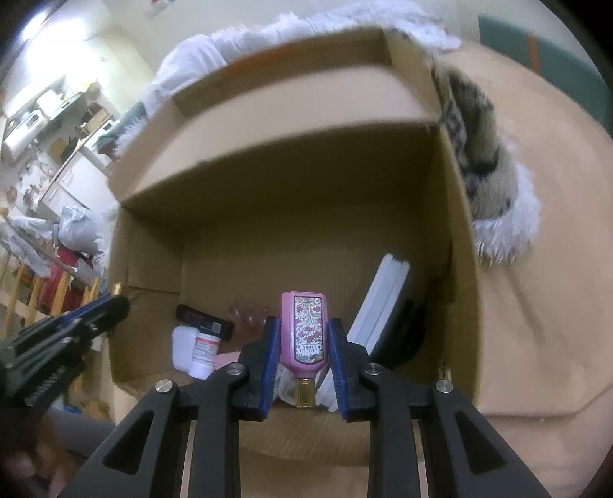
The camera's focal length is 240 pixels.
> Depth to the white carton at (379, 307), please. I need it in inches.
roughly 6.0 inches
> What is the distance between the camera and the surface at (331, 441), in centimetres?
roughly 11.3 centimetres
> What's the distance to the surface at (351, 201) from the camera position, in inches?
roughly 8.2 inches
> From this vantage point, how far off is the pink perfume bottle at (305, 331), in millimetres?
roughly 114 millimetres
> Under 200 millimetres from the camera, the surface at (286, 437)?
yes
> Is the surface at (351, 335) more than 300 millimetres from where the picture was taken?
no
